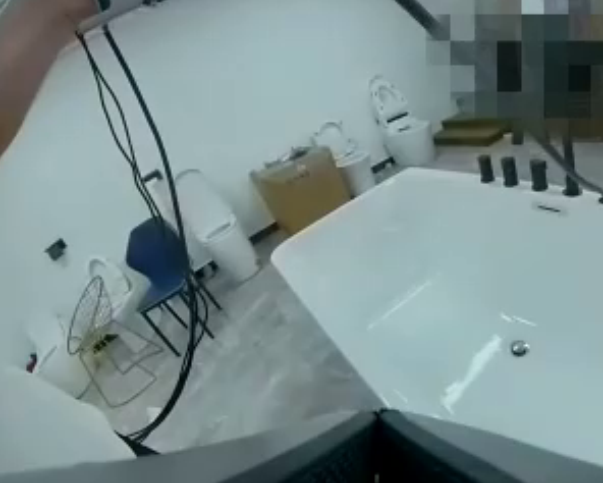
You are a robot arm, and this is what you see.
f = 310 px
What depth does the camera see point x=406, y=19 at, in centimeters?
Depth: 304.6 cm.
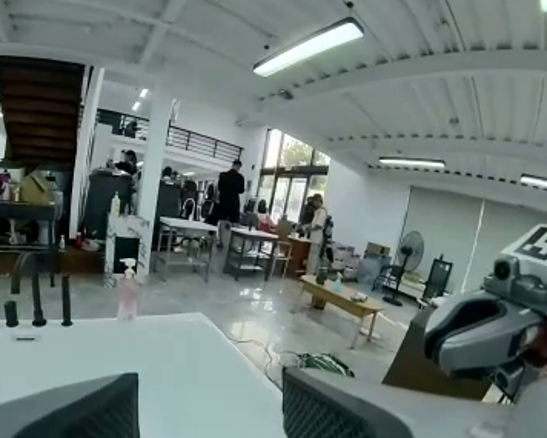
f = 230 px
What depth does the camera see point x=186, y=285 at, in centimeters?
Depth: 276.7 cm.
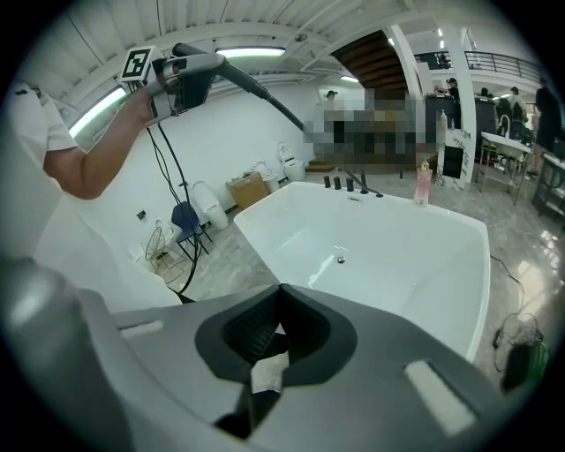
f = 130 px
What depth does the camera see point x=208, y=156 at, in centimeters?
Depth: 244.3 cm.
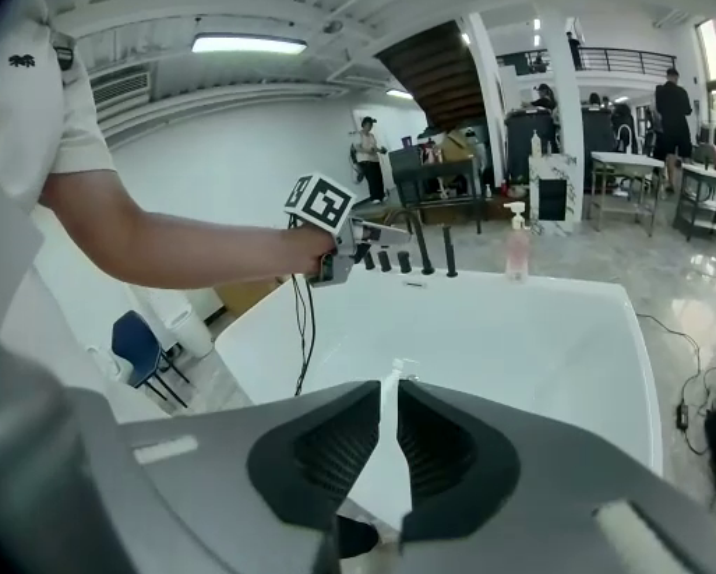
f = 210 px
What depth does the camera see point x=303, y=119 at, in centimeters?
Depth: 300.2 cm.
